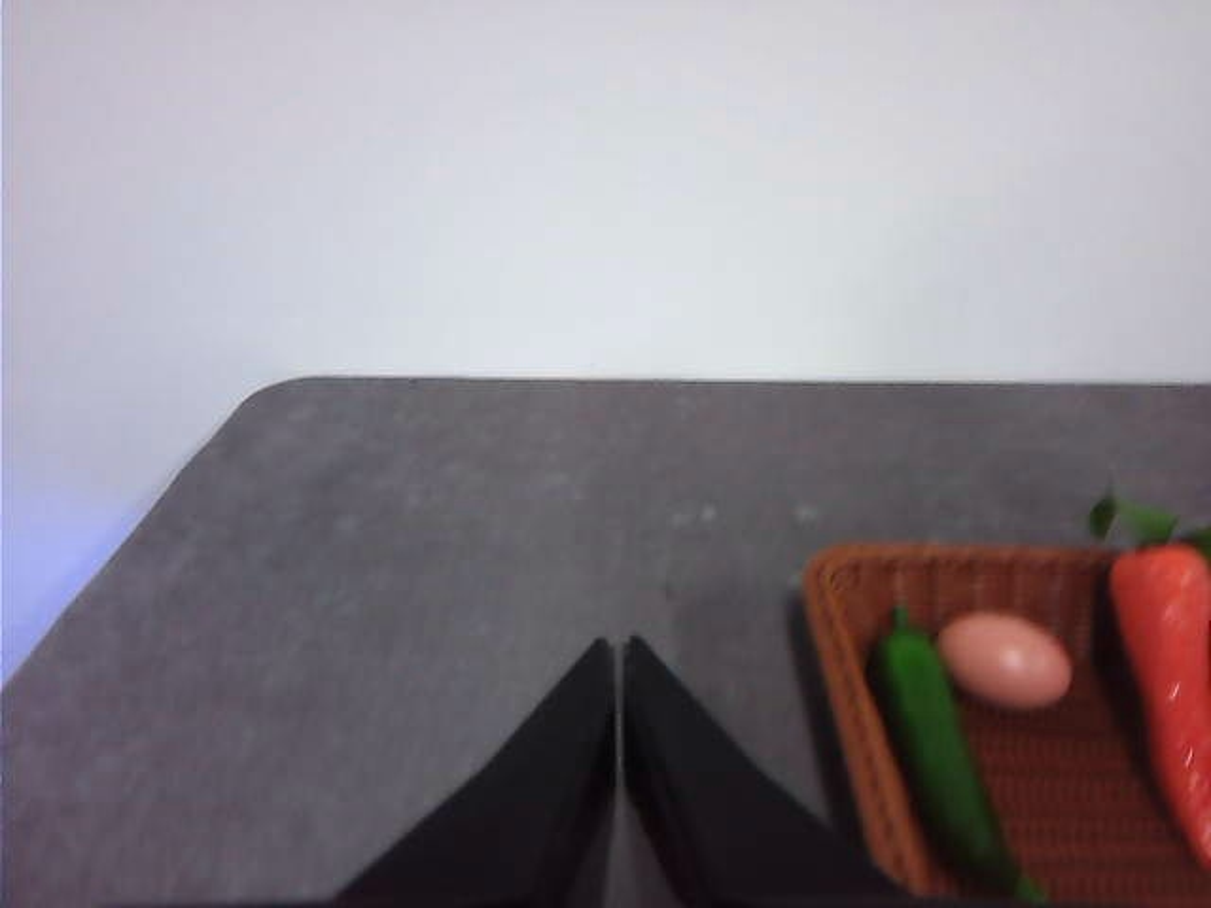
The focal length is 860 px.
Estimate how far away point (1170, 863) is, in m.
0.352
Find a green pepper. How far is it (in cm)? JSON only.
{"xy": [933, 738], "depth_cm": 37.4}
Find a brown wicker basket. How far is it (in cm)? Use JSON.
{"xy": [842, 700], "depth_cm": 36.1}
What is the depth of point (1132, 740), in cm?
40.9
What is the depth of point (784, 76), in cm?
67.3
